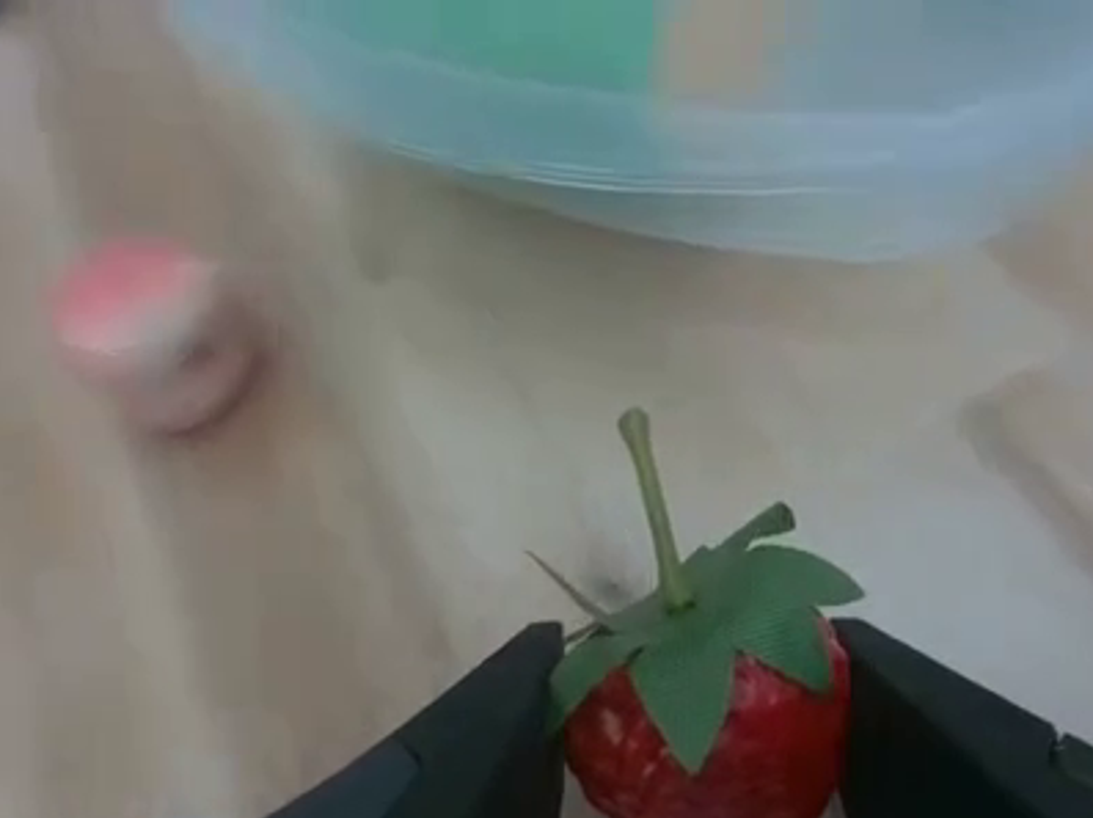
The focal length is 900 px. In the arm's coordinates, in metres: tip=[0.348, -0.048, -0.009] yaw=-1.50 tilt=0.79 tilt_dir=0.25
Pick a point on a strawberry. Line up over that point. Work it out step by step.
Strawberry: pixel (708, 722)
Where the gripper would land: (696, 652)
Error right in the picture ≈ 0.002 m
Error up in the picture ≈ -0.011 m
Picture right, in the arm's axes = (cos(yaw), sin(yaw)) = (cos(-1.50), sin(-1.50)) = (0.071, -0.997)
Picture up, in the arm's axes = (-sin(yaw), cos(yaw)) = (0.997, 0.071)
Move = error right × picture right + error up × picture up = 0.002 × (0.071, -0.997) + (-0.011) × (0.997, 0.071) = (-0.011, -0.003) m
Goal = tip + move = (0.348, -0.048) + (-0.011, -0.003) = (0.337, -0.051) m
Length of the move = √((-0.011)² + (-0.003)²) = 0.011 m
Lined up before the move (within 0.02 m)? 0.011 < 0.02, so yes
